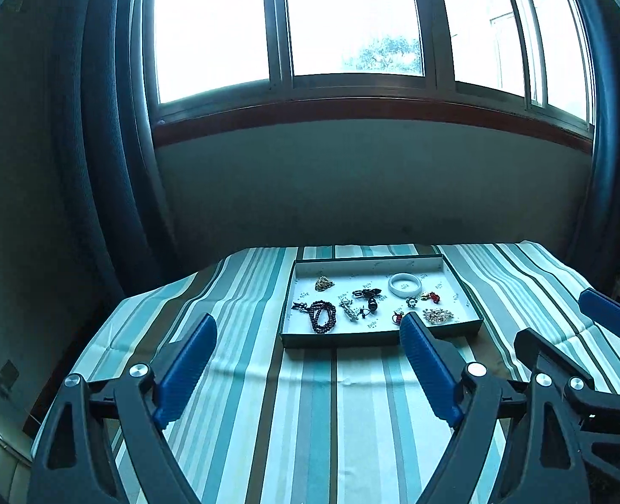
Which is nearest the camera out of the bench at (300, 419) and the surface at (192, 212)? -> The bench at (300, 419) is closest.
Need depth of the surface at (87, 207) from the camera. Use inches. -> I'd say 22.1 in.
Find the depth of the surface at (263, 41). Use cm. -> I'd say 70.9 cm.
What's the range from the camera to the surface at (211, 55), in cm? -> 73.6 cm.
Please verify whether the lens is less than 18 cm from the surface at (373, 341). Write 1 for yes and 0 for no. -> 0
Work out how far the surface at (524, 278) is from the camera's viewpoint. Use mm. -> Around 473 mm.
